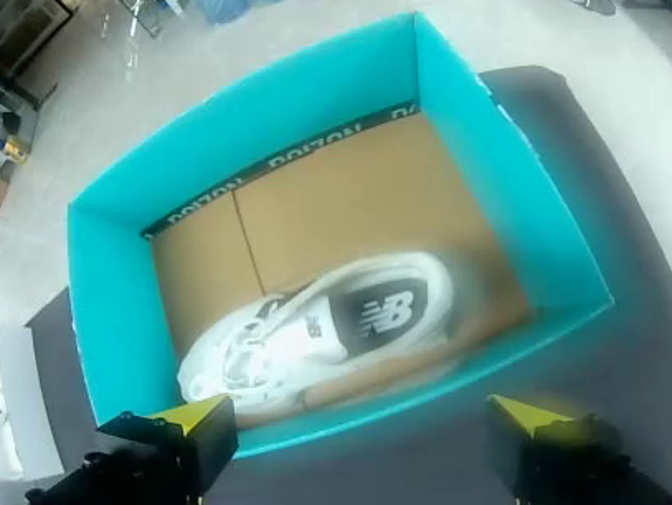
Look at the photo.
the surface at (420,132) range from camera:
0.381 metres.
the surface at (243,65) ↔ the surface at (345,165) distance:
1.524 metres.
nearer to lens (the surface at (108,47) / the surface at (345,165)):
The surface at (345,165).
the surface at (243,65) depth (from camera):
1.552 metres.
line length the surface at (420,132) to the surface at (350,25):
1.455 metres.
shallower of the surface at (350,25) and the surface at (283,93):
The surface at (283,93).
the surface at (167,401) z-depth:
0.328 metres.
